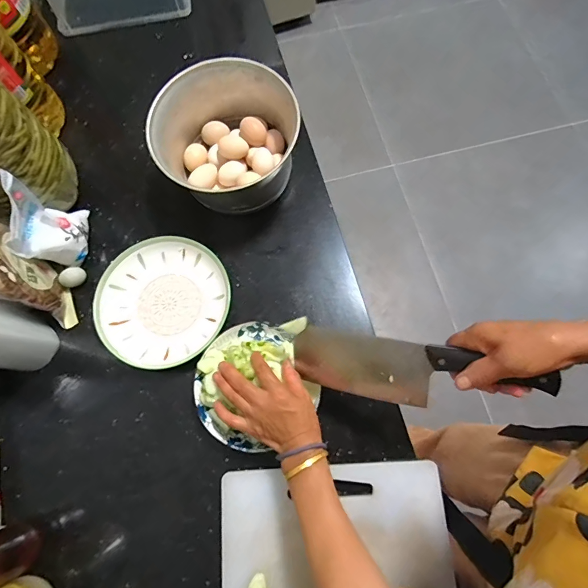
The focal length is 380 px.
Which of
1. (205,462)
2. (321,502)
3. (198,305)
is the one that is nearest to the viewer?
(321,502)

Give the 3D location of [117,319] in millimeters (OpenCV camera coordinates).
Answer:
(-267, 38, 575)

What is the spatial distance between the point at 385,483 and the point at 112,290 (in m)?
0.487

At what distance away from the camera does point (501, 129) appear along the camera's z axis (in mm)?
1779

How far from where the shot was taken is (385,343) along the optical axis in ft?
1.441

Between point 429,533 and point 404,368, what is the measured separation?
22.4cm

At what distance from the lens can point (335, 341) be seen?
463 mm

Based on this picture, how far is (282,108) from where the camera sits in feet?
1.929

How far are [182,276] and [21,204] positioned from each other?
0.240 m

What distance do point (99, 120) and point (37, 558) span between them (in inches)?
27.44

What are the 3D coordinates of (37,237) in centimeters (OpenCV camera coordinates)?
(-37.7, -8.2, 55.6)

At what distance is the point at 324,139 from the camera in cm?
173.2

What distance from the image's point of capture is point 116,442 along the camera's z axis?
1.793 ft

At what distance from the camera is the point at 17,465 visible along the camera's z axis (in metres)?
0.543

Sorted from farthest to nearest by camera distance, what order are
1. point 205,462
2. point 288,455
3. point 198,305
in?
point 198,305 → point 205,462 → point 288,455

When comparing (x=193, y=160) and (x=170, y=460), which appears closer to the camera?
(x=170, y=460)

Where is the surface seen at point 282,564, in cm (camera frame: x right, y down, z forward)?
(-1.4, 34.3, 47.9)

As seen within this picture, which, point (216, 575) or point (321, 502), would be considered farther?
point (216, 575)

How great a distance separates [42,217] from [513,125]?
1.971 meters

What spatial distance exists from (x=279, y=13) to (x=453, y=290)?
4.519 ft

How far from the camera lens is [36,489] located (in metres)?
0.535

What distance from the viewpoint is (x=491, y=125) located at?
1.785 metres

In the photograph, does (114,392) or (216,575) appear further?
(114,392)
